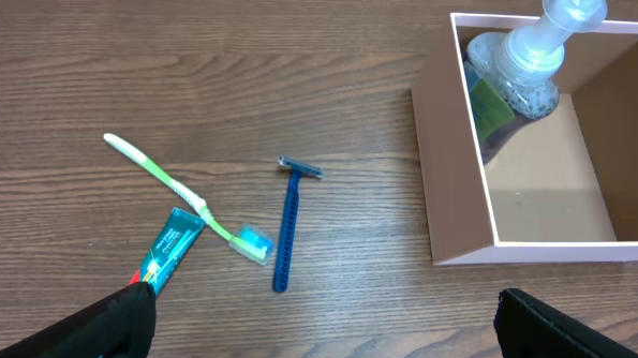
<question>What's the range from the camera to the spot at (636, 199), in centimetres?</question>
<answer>30.1 centimetres</answer>
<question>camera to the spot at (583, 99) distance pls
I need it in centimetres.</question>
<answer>35.8 centimetres</answer>
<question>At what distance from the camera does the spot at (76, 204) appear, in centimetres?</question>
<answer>30.1 centimetres</answer>
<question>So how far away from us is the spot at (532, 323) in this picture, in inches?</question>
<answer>3.1 inches</answer>
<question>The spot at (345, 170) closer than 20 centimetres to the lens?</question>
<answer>no</answer>
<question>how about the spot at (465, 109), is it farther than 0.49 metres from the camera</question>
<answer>no</answer>
